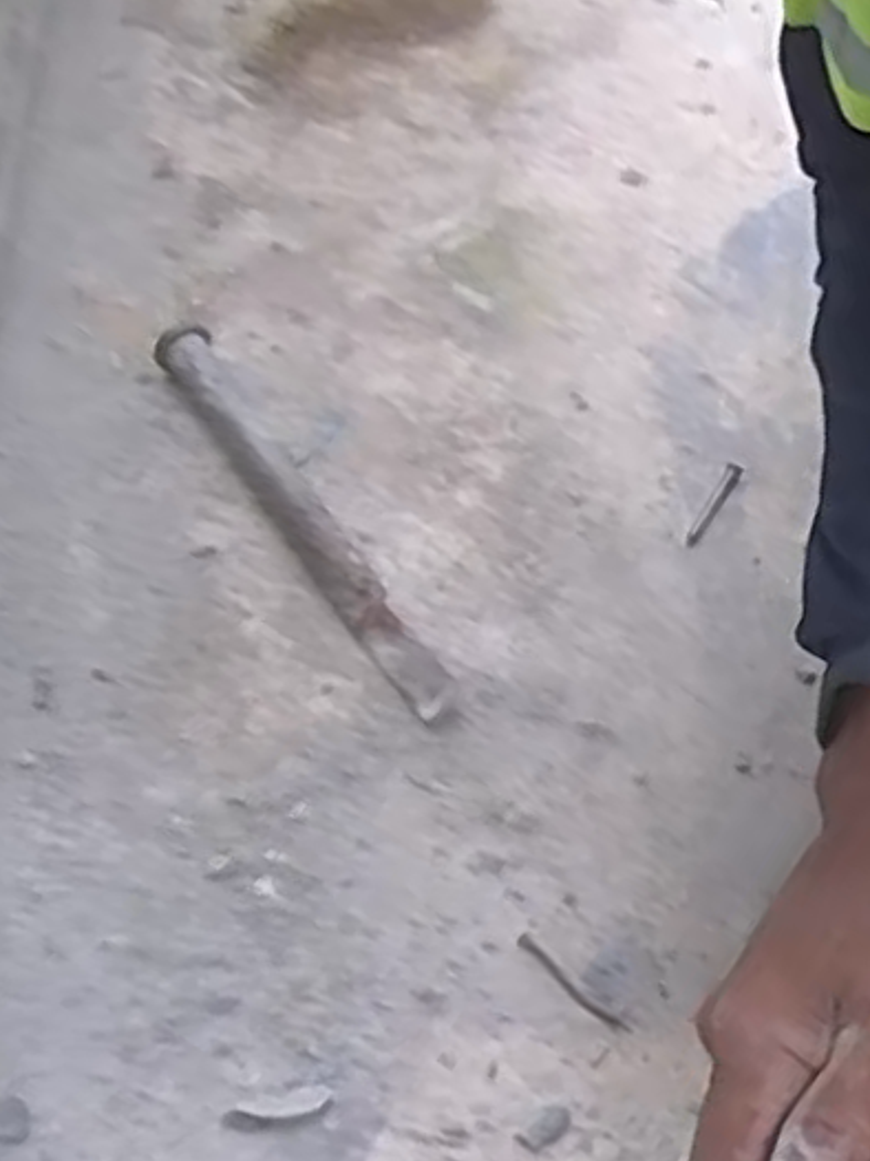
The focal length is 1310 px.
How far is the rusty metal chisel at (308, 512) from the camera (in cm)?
59.7
